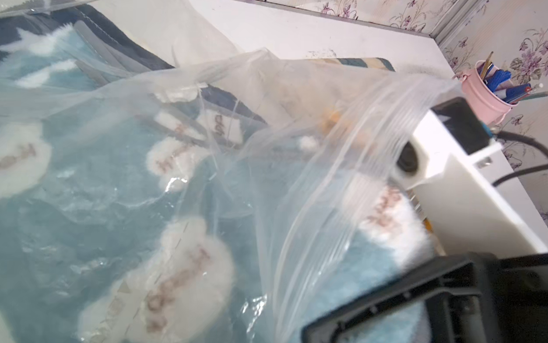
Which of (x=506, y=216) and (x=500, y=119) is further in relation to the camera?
(x=500, y=119)

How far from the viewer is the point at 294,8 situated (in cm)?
62.9

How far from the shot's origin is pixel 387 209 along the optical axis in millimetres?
129

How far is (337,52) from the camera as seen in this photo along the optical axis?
1.906 ft

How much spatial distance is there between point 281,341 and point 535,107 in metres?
0.81

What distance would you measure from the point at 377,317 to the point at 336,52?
1.794ft

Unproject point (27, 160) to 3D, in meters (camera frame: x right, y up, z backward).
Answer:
(-0.121, 0.004, -0.149)

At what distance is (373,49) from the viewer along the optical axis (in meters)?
0.64

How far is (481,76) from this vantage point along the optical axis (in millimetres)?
484

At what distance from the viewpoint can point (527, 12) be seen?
650 millimetres

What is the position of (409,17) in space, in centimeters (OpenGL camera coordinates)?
(33.6, 35.2, -74.7)

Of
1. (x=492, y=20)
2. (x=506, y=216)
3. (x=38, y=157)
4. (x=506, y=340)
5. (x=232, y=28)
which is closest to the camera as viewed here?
(x=506, y=340)

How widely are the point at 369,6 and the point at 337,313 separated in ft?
2.39

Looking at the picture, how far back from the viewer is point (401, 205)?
131 millimetres

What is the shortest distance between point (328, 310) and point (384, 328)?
0.079 ft

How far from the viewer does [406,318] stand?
11.6 cm
